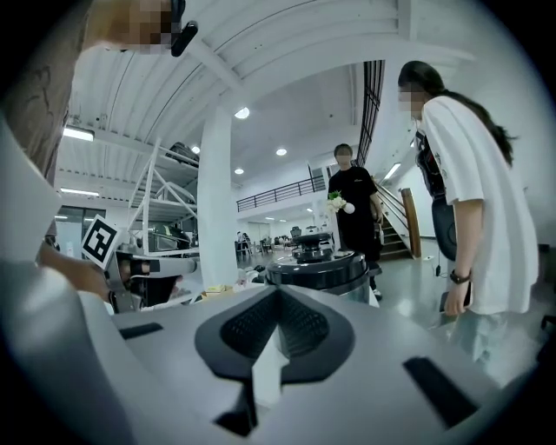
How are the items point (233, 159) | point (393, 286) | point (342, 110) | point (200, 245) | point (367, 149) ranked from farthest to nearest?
point (233, 159) > point (342, 110) > point (367, 149) > point (393, 286) > point (200, 245)

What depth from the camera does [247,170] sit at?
7545 millimetres

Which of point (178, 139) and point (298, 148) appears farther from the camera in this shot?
point (298, 148)

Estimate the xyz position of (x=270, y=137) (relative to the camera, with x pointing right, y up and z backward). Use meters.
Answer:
(-0.352, 3.855, -5.588)

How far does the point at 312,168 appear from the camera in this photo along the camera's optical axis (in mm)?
7220

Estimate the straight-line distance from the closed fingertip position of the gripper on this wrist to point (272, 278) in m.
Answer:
0.16

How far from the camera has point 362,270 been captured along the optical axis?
21.6 cm

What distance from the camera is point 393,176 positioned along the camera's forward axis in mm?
3924

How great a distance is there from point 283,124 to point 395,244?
585.5cm

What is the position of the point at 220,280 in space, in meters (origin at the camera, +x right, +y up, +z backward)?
(-0.481, -0.507, -0.979)

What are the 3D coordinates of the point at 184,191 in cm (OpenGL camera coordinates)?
(-95.8, 28.4, -116.1)

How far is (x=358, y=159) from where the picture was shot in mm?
4843

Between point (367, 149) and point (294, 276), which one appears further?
point (367, 149)

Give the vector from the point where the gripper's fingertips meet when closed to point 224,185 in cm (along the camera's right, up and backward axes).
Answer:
(-51.0, 38.0, -108.6)

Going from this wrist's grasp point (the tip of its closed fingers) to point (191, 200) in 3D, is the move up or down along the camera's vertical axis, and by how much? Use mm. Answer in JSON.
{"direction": "up", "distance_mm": 254}

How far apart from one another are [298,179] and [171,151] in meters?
6.70

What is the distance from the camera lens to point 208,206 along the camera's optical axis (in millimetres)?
1029

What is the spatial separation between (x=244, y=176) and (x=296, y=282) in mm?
8557

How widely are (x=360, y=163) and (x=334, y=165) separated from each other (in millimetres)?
2631

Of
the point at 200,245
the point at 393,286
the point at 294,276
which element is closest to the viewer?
the point at 294,276

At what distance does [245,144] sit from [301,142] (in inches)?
109.37

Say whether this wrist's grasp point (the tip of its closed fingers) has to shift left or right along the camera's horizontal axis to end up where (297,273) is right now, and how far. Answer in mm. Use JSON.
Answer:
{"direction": "right", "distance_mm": 42}

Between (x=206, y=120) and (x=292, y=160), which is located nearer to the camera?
(x=206, y=120)

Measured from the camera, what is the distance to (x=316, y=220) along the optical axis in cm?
638.8

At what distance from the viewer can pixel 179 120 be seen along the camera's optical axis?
1.40m

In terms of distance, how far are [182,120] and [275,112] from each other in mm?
4145

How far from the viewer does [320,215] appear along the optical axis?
20.849ft
